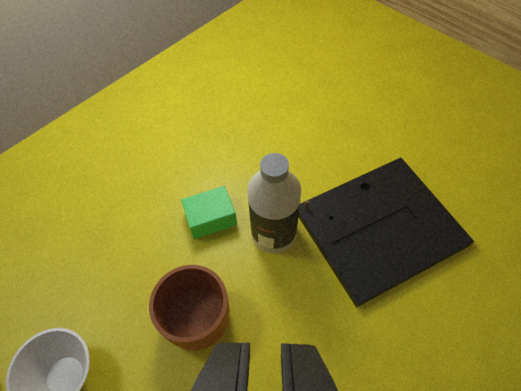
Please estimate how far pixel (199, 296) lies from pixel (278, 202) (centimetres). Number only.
16.6
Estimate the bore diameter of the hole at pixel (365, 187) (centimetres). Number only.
1.3
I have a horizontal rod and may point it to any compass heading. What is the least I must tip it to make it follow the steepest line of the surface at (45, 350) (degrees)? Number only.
64
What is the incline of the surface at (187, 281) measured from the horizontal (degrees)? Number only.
86
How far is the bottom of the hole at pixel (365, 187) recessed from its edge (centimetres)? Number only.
0.9
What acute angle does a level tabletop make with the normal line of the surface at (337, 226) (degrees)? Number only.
90
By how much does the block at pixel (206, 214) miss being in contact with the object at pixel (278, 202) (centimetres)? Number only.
2.1
